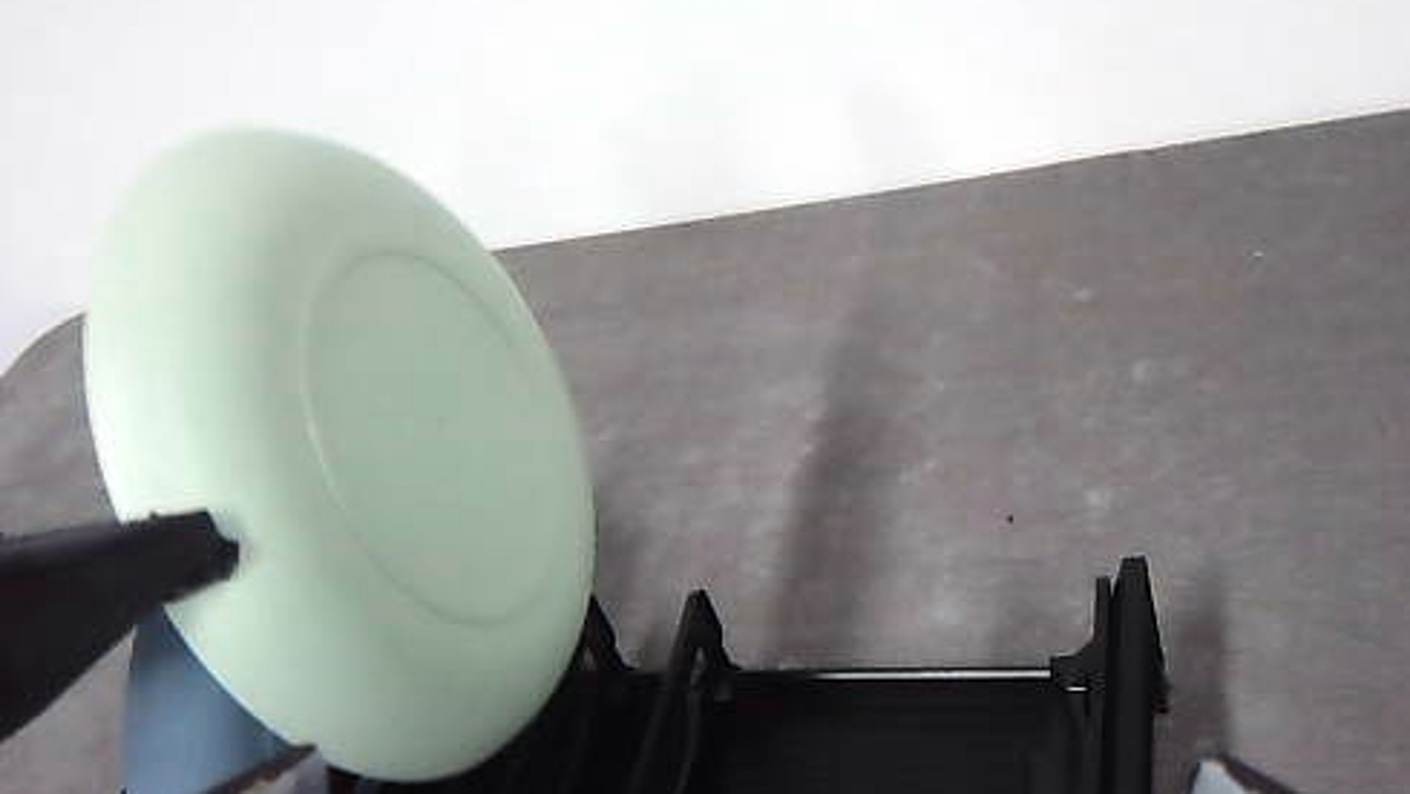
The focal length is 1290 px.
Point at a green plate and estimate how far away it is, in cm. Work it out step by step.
Pixel: (317, 366)
Edges: (187, 144), (495, 745)
Apparent span = sqrt((495 - 187)^2 + (745 - 144)^2) = 675 px
True span: about 19.6 cm
Depth = focal length * true span / apparent span = 1290 * 19.6 / 675 = 37.5 cm
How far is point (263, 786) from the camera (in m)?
0.114
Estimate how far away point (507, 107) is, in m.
0.830
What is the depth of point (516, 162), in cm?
85.8
